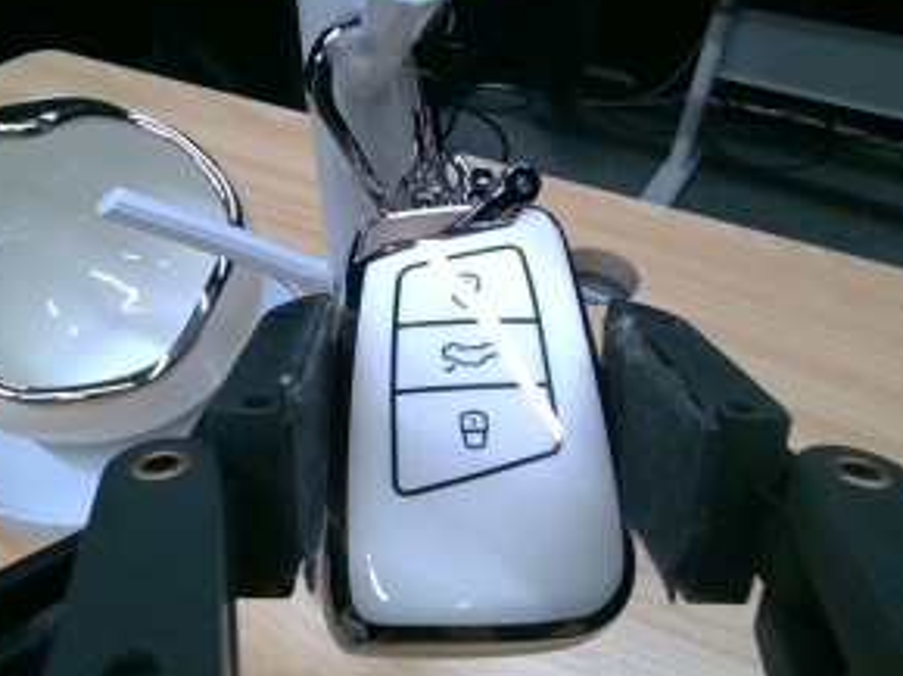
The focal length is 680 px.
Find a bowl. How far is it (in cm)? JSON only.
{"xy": [76, 322], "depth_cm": 29.8}
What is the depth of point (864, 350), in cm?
33.1
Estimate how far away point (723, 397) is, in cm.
7.4
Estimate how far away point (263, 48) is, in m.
1.604
